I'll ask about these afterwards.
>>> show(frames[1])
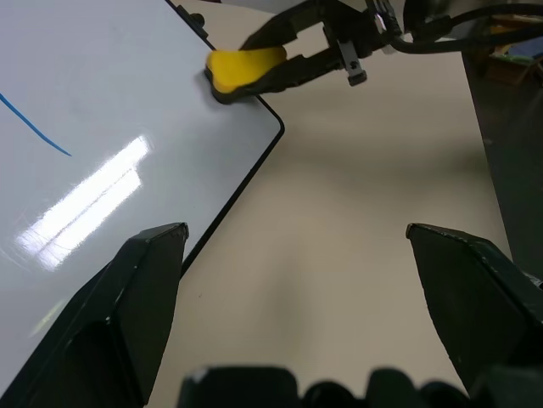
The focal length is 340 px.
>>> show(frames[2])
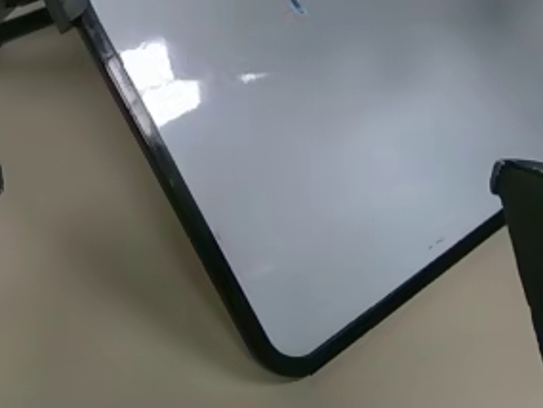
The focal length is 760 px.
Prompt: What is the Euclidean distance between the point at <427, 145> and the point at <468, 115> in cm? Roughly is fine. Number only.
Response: 2

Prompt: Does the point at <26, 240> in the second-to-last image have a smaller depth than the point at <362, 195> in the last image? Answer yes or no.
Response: Yes.

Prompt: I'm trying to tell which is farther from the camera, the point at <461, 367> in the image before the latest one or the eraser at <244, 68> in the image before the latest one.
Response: eraser at <244, 68> in the image before the latest one

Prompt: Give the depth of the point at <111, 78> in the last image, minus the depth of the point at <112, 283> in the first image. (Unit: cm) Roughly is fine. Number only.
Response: 12

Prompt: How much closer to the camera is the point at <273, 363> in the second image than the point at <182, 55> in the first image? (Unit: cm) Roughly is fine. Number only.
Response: 6

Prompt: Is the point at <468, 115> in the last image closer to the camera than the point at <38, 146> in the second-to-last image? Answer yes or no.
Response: No.

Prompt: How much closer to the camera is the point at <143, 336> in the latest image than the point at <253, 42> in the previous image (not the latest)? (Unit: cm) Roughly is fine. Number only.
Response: 4

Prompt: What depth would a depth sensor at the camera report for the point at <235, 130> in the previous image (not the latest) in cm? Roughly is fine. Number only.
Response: 26

